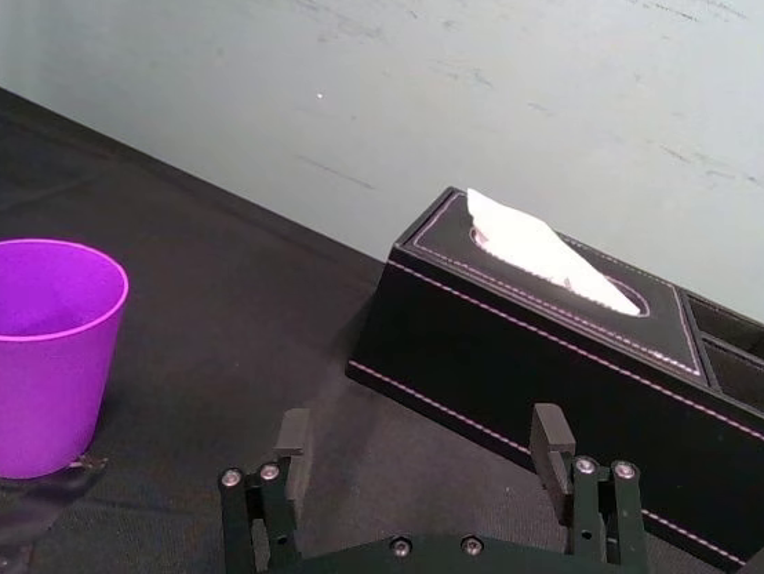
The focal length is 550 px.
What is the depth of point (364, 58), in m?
0.668
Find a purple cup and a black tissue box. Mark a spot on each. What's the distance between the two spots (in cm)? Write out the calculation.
Purple cup: pixel (31, 352), depth ≈ 17.8 cm
Black tissue box: pixel (563, 360), depth ≈ 27.9 cm
Difference in the image plane ≈ 20.9 cm
Depth difference = 27.9 - 17.8 = 10.1 cm
Straight-line distance = √(difference in the image plane² + depth difference²) = √(20.9² + 10.1²) = 23.2 cm
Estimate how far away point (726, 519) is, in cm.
27.9
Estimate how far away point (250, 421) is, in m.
0.280
